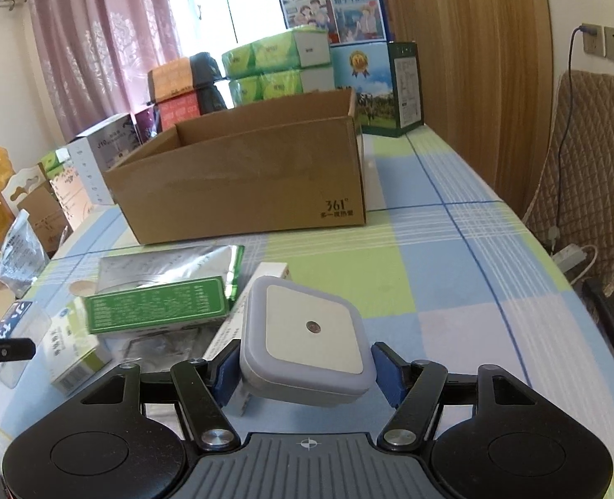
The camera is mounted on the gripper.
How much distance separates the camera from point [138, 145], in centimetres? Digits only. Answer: 64.2
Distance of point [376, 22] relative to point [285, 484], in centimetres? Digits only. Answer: 70.0
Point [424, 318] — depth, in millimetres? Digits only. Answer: 234
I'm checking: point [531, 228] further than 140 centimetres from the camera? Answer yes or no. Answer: No
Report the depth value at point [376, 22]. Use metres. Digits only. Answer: 0.502
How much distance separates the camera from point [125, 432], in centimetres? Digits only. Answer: 4.9
